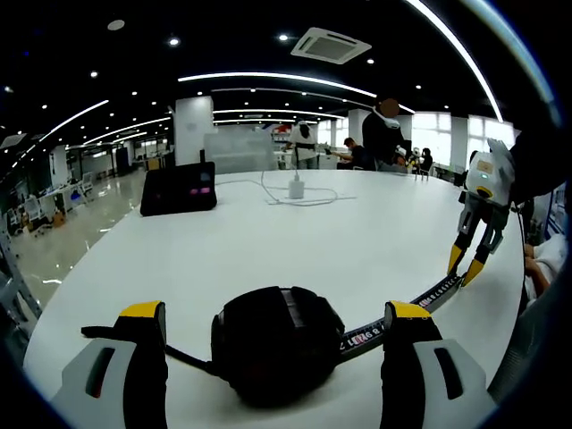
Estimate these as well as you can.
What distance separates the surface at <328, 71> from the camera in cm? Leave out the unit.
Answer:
309.7
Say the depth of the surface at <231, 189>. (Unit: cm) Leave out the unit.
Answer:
69.9
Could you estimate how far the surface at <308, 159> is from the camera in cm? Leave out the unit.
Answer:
271.6
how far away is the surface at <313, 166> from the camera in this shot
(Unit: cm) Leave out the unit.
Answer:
279.2
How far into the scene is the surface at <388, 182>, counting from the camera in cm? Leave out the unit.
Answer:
89.5
